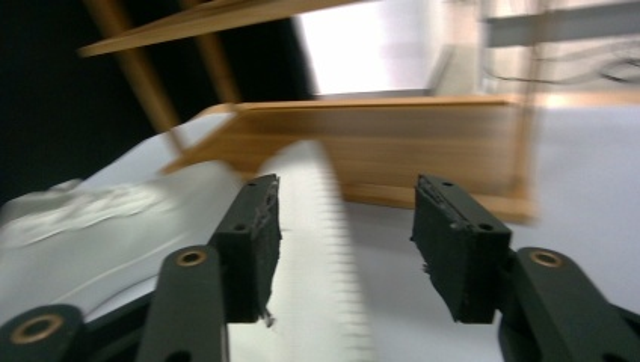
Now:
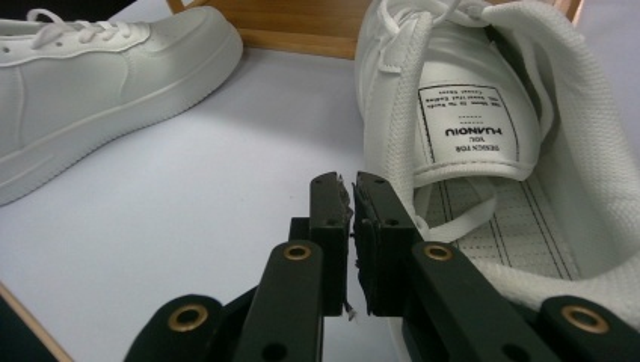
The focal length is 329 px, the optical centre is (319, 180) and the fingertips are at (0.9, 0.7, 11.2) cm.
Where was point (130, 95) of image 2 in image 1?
[139, 251]
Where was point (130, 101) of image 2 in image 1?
[138, 257]
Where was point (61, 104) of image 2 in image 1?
[74, 269]
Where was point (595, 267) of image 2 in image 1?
out of view
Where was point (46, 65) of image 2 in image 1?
[67, 236]
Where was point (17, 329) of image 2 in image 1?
out of view
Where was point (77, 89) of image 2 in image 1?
[91, 253]
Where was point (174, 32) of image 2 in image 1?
[184, 189]
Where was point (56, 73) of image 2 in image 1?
[75, 241]
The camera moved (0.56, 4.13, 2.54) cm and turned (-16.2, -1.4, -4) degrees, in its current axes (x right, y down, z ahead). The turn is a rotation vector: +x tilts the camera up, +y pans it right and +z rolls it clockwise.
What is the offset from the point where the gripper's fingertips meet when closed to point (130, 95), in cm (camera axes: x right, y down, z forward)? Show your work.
Match in image 1: (139, 251)
Lens distortion: small
Without the rotation = (139, 251) rotated by (16.2, 1.4, 4) degrees = (151, 145)
Shift in y = 145 - 95 = 50 px
Pixels from centre = 145 - 180 = -35 px
Depth = (focal length * move down - pixels from centre * move ahead) / shift = (329 * 4.13 - (-35) * 2.54) / 50 = (1358.77 - (-88.9)) / 50 = 1447.67 / 50 = 29.0 cm
Right of the camera = (x - centre x) * depth / focal length = (130 - 319) * 29.0 / 329 = -16.7 cm
Down from the camera = (y - centre y) * depth / focal length = (95 - 180) * 29.0 / 329 = -7.5 cm
From the fingertips = (right, down, depth) - fingertips = (-16.7, -7.5, 29.0) - (0.9, 0.7, 11.2) = (-17.6, -8.2, 17.8) cm
Would the fingertips close on that exact spot? no
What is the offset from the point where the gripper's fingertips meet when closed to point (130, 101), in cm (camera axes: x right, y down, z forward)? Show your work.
Match in image 1: (138, 257)
Lens distortion: small
Without the rotation = (138, 257) rotated by (16.2, 1.4, 4) degrees = (150, 150)
Shift in y = 150 - 101 = 49 px
Pixels from centre = 150 - 180 = -30 px
Depth = (focal length * move down - pixels from centre * move ahead) / shift = (329 * 4.13 - (-30) * 2.54) / 49 = (1358.77 - (-76.2)) / 49 = 1434.97 / 49 = 29.3 cm
Right of the camera = (x - centre x) * depth / focal length = (130 - 319) * 29.3 / 329 = -16.8 cm
Down from the camera = (y - centre y) * depth / focal length = (101 - 180) * 29.3 / 329 = -7.0 cm
From the fingertips = (right, down, depth) - fingertips = (-16.8, -7.0, 29.3) - (0.9, 0.7, 11.2) = (-17.7, -7.7, 18.1) cm
Would the fingertips close on that exact spot? no
